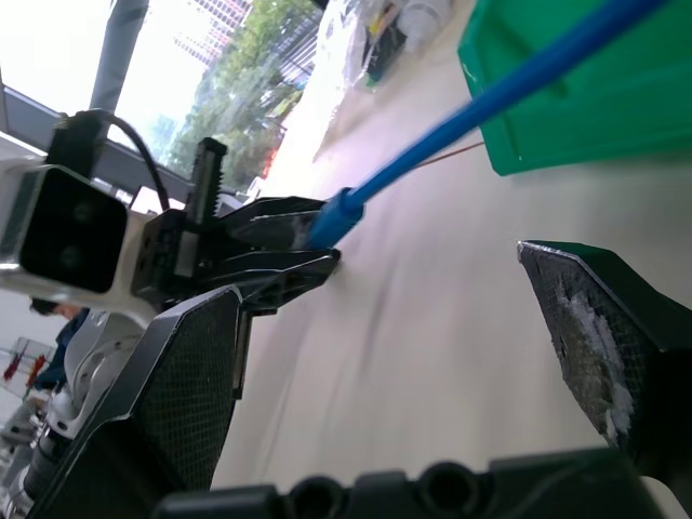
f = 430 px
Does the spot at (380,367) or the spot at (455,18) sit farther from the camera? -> The spot at (455,18)
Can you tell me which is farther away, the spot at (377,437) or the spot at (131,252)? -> The spot at (377,437)
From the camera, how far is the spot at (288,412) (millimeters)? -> Roughly 296 millimeters
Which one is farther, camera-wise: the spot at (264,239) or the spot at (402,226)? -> The spot at (402,226)
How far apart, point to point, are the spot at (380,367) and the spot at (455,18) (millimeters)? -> Roughly 354 millimeters
